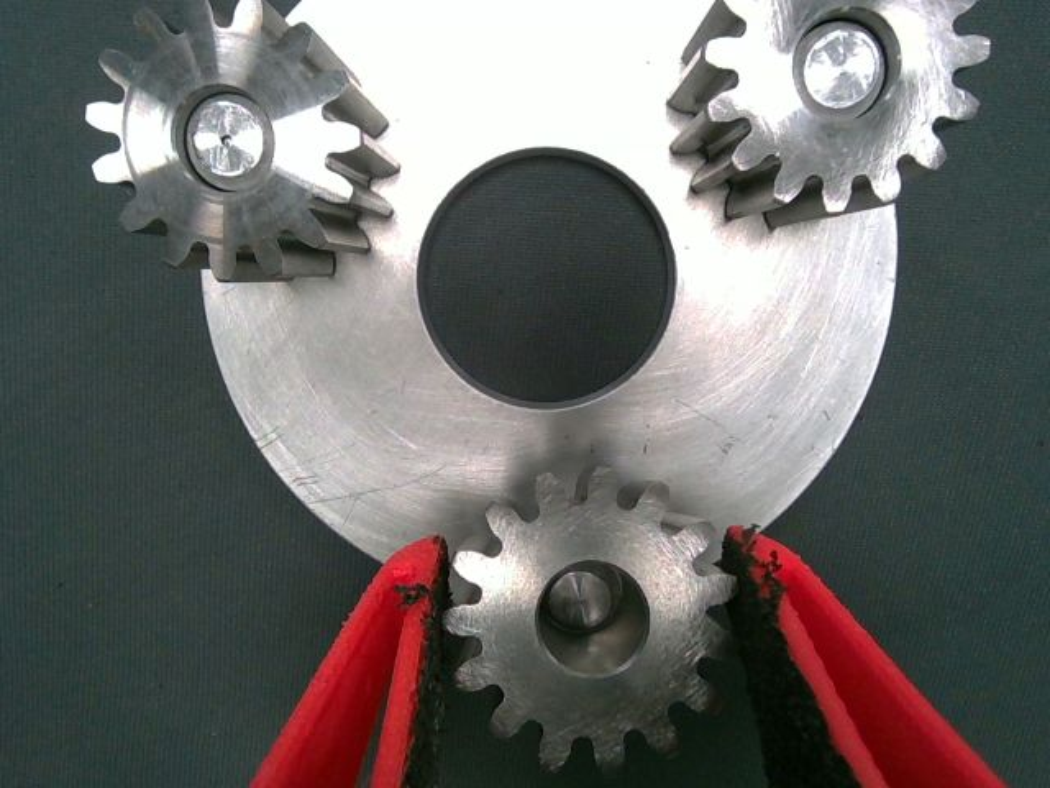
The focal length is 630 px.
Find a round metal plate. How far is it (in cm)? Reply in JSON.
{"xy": [742, 403], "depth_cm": 12.8}
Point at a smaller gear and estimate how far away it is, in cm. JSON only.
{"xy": [593, 624], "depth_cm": 9.1}
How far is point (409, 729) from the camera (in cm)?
6.5
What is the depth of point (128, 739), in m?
0.149
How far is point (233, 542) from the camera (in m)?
0.140
